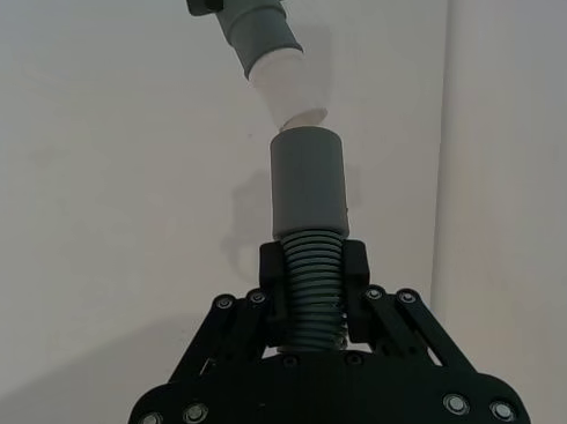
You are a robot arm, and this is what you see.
the spot at pixel (546,203) compared to the spot at pixel (105,313), nearer	The spot at pixel (105,313).
Euclidean distance the spot at pixel (197,65) to the spot at pixel (240,155)	0.062 meters.
direct distance the spot at pixel (546,203)–the spot at pixel (505,292)	0.072 meters.
camera depth of the spot at pixel (240,155)	0.290 meters.
the spot at pixel (42,350) z-depth	0.246 meters.
